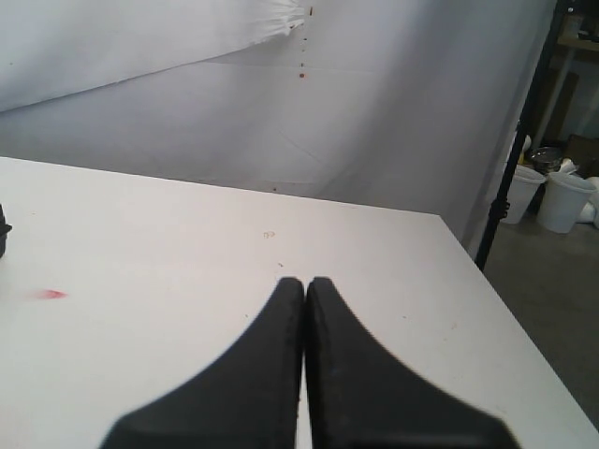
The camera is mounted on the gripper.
How far is the spot at (301, 29) from the spot at (531, 341) in metres? A rough figure will do. Format: JSON
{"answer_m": 0.66}
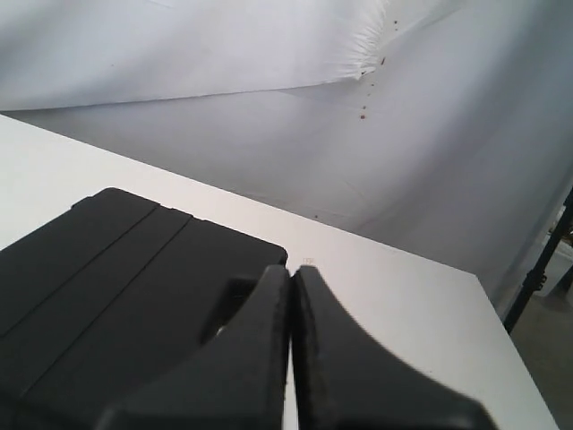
How far is the spot at (262, 375) from the spot at (28, 20) in metres? A rough figure will do. Format: JSON
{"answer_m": 1.05}
